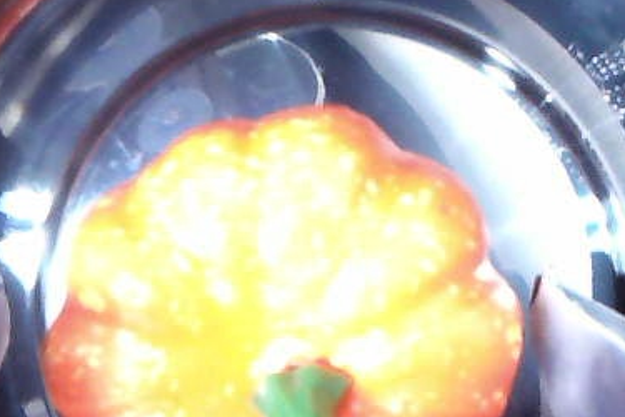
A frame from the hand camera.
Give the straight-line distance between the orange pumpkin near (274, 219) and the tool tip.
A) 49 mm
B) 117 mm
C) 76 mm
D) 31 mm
D

